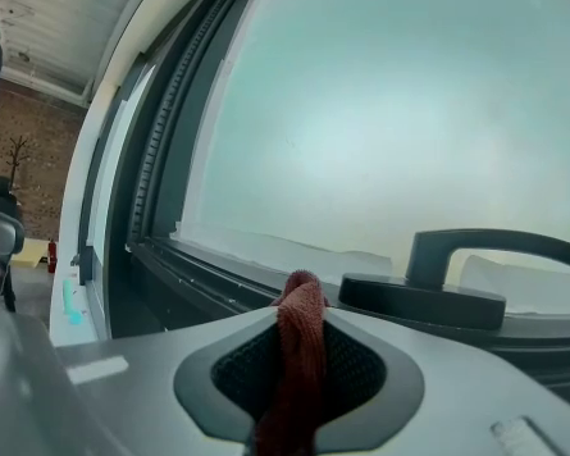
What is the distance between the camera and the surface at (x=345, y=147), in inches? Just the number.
7.1
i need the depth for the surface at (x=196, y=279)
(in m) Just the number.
0.188
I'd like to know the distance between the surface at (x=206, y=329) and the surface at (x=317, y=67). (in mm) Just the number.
300
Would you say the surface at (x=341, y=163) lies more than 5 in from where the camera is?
yes
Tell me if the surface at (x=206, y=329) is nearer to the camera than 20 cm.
yes
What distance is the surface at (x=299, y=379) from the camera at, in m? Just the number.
0.081
